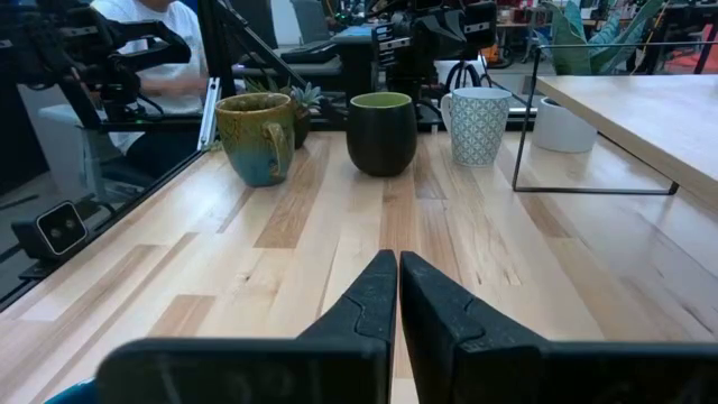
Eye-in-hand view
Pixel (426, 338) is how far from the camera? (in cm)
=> 7.3
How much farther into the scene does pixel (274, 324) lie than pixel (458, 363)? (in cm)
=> 24.6
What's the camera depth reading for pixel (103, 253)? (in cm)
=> 40.3
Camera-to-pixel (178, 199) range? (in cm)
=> 51.9
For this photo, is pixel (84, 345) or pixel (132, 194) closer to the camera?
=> pixel (84, 345)
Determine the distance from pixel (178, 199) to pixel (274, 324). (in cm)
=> 30.9
